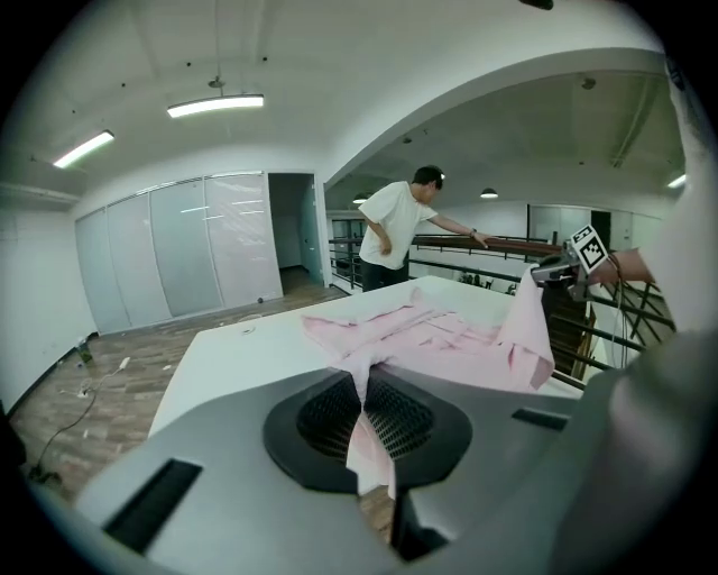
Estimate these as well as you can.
The surface at (258, 173) appears at a camera distance of 2.3 m.
As far as I can tell, the surface at (222, 306) is 2.5 m from the camera.
Of the surface at (269, 238) and the surface at (250, 317), the one with the larger depth is the surface at (269, 238).
